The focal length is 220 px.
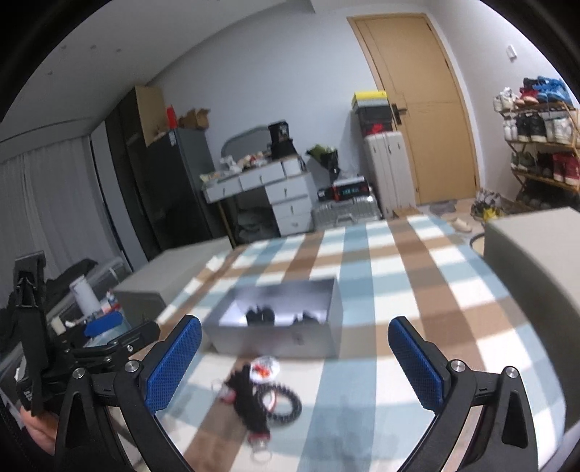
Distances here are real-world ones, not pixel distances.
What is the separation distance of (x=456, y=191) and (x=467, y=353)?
229.5cm

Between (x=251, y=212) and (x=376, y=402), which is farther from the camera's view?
(x=251, y=212)

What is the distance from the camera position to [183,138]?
69.99 inches

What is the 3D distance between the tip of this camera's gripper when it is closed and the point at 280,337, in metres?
0.140

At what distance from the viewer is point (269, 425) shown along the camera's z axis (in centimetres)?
18.2

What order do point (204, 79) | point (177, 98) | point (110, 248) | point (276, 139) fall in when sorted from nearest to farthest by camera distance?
point (276, 139)
point (204, 79)
point (177, 98)
point (110, 248)

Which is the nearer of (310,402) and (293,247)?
(310,402)

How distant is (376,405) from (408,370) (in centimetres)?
14.1

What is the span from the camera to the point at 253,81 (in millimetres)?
1776

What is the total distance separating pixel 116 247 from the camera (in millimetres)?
2551

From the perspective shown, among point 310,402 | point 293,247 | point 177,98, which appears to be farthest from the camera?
point 177,98

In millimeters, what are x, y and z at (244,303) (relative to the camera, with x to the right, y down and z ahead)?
(-89, 88, 371)

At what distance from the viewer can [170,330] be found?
401mm

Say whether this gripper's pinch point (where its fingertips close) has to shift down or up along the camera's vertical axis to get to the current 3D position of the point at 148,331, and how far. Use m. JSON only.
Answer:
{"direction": "down", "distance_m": 0.031}

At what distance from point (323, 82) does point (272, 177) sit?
1.112 metres

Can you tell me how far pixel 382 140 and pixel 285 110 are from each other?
1.047 metres

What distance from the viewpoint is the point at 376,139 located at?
1.389 m

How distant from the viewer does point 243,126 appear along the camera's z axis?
201.4 cm

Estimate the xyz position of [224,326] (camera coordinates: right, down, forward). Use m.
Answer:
(-0.093, 0.096, 0.270)

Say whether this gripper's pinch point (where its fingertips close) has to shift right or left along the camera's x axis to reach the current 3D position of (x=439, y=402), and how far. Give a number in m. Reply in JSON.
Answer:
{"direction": "right", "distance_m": 0.047}

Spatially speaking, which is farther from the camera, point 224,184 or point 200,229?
point 200,229

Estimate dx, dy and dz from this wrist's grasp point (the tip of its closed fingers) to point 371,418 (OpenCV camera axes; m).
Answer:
(0.071, 0.123, 0.033)

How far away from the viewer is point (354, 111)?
166.3cm

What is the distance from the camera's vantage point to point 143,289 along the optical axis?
1.794ft

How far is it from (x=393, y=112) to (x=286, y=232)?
5.045ft

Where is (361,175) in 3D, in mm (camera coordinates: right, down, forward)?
(627, -743, 2007)

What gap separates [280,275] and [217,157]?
2.204 metres
